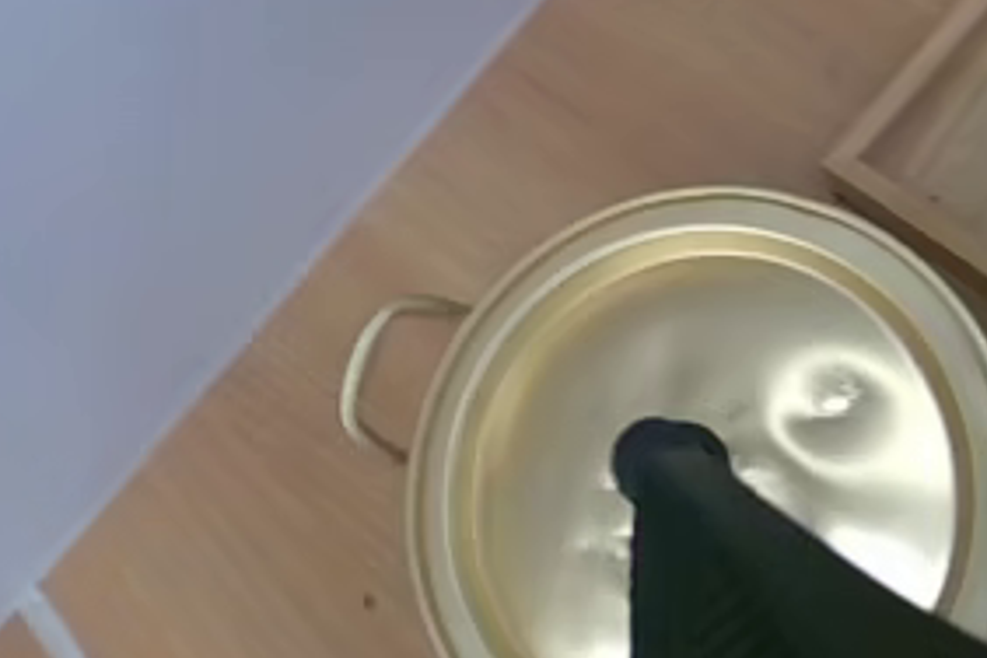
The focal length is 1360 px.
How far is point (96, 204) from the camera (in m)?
0.487
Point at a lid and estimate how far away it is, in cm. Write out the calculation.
Position in the image: (764, 316)
Opposite edges: (428, 618), (979, 334)
Size in pixels = sqrt((979 - 428)**2 + (618 - 334)**2) = 620 px
Real size ~ 18.5 cm
Depth = focal length * real size / size in pixels = 1360 * 18.5 / 620 = 40.6 cm
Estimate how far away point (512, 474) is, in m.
0.433
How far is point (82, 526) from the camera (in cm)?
57.1
